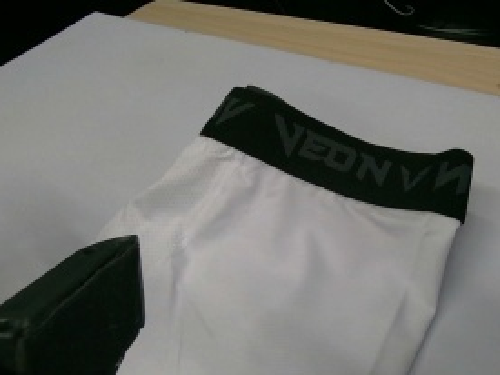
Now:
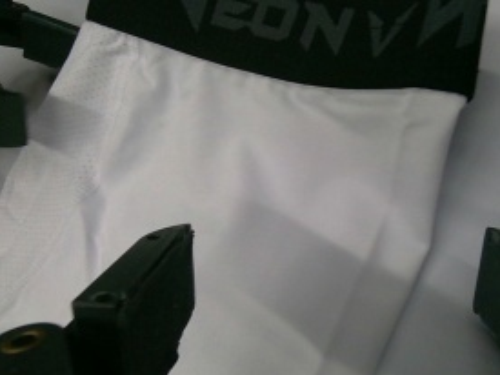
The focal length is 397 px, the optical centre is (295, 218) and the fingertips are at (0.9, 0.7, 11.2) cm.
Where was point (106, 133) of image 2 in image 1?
[202, 210]
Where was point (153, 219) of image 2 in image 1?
[231, 275]
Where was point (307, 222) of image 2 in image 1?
[352, 288]
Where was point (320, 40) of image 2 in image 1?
[370, 176]
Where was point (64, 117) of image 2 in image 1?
[169, 194]
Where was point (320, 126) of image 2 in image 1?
[365, 227]
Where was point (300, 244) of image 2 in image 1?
[346, 302]
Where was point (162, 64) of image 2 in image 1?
[258, 172]
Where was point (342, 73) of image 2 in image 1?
[384, 197]
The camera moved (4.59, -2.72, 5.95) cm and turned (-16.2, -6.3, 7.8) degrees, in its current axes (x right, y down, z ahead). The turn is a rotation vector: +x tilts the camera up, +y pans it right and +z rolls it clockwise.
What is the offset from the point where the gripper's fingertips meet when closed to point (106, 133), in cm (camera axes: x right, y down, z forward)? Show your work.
Same point in image 1: (202, 210)
Lens distortion: small
Corrected for the turn = (202, 210) rotated by (16.2, 6.3, -7.8) degrees = (236, 106)
Shift in x = 236 − 106 = 130 px
Pixels from centre = 236 − 295 = -59 px
Depth = (focal length × move right − pixels from centre × move ahead) ÷ shift = (397 × 4.59 − (-59) × 5.95) ÷ 130 = (1822.23 − (-351.05)) ÷ 130 = 2173.28 ÷ 130 = 16.7 cm
Right of the camera = (x − centre x) × depth ÷ focal length = (106 − 295) × 16.7 ÷ 397 = -8.0 cm
Down from the camera = (y − centre y) × depth ÷ focal length = (133 − 218) × 16.7 ÷ 397 = -3.6 cm
Offset = (right, down, depth) − fingertips = (-8.0, -3.6, 16.7) − (0.9, 0.7, 11.2) = (-8.9, -4.3, 5.5) cm
If I closed now, would that point be between the fingertips? no
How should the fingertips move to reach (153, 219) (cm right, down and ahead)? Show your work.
Same point in image 1: (231, 275)
Lens distortion: small
Corrected for the turn = (231, 275) rotated by (16.2, 6.3, -7.8) degrees = (276, 167)
Shift in x = 276 − 153 = 123 px
Pixels from centre = 276 − 295 = -19 px
Depth = (focal length × move right − pixels from centre × move ahead) ÷ shift = (397 × 4.59 − (-19) × 5.95) ÷ 123 = (1822.23 − (-113.05)) ÷ 123 = 1935.28 ÷ 123 = 15.7 cm
Right of the camera = (x − centre x) × depth ÷ focal length = (153 − 295) × 15.7 ÷ 397 = -5.6 cm
Down from the camera = (y − centre y) × depth ÷ focal length = (219 − 218) × 15.7 ÷ 397 = 0.0 cm
Offset = (right, down, depth) − fingertips = (-5.6, 0.0, 15.7) − (0.9, 0.7, 11.2) = (-6.5, -0.7, 4.5) cm
If I closed now, would that point be between the fingertips? no
